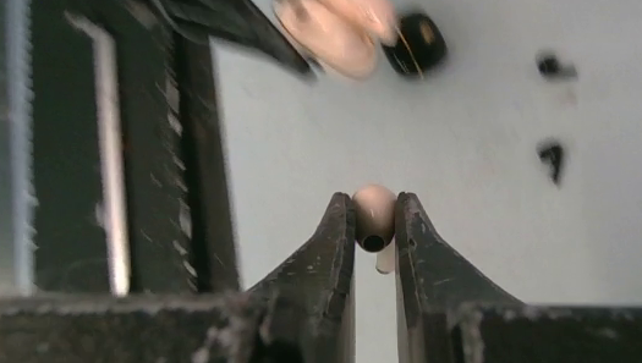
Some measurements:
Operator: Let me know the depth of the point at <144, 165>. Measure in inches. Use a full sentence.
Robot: The camera sees the point at <144, 165> at a depth of 16.7 inches.
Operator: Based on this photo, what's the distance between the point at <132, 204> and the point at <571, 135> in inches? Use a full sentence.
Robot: The distance from the point at <132, 204> to the point at <571, 135> is 13.3 inches.
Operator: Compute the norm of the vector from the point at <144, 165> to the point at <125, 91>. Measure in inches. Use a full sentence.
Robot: As the crow flies, the point at <144, 165> to the point at <125, 91> is 2.6 inches.
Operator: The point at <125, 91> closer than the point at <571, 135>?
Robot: No
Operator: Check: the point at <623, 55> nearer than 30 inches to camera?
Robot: Yes
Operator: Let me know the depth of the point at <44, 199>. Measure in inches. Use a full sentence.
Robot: As far as I can tell, the point at <44, 199> is 16.9 inches from the camera.
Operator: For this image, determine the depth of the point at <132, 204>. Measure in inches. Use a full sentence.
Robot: The distance between the lens and the point at <132, 204> is 16.5 inches.
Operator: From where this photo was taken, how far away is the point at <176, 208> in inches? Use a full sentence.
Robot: The point at <176, 208> sits 16.3 inches from the camera.
